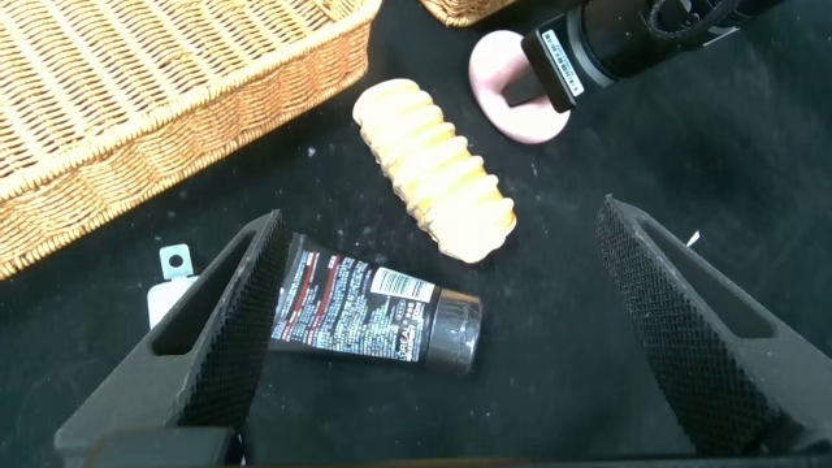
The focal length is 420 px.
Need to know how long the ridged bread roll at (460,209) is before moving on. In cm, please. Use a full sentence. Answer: The longest visible dimension of the ridged bread roll at (460,209) is 14.2 cm.
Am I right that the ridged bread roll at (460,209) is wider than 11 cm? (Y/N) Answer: N
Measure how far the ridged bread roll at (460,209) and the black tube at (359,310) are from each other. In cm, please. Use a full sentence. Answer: The black tube at (359,310) lies at a distance from the ridged bread roll at (460,209) of about 9.2 cm.
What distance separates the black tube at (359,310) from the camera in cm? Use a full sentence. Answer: From where the picture was taken, the black tube at (359,310) is about 24.6 cm away.
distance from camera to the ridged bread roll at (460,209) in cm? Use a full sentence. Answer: The camera sees the ridged bread roll at (460,209) at a depth of 27.6 cm.
